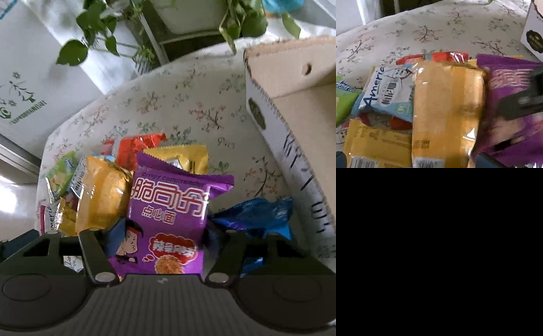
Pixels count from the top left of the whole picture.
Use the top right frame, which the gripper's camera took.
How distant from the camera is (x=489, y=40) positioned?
328mm

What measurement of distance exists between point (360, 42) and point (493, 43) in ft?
0.720

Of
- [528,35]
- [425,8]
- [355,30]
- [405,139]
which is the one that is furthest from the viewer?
[425,8]

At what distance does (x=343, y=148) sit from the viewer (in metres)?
0.171

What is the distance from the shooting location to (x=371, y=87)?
8.42 inches

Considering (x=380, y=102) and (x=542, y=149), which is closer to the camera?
(x=542, y=149)

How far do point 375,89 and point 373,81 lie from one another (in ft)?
0.043

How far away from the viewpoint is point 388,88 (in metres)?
0.207

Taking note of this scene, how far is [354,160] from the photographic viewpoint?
6.39 inches

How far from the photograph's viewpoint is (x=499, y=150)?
15.8cm

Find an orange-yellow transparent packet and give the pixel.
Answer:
(447, 118)

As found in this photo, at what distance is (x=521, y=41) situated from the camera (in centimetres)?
30.9

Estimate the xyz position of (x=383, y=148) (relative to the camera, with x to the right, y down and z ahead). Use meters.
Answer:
(-0.049, 0.057, 0.173)

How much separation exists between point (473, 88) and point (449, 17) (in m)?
0.245

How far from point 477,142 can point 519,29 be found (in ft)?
0.889

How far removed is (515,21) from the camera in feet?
1.234

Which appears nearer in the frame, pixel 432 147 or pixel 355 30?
pixel 432 147

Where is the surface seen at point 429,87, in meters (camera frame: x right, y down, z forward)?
(-0.009, 0.003, 0.184)
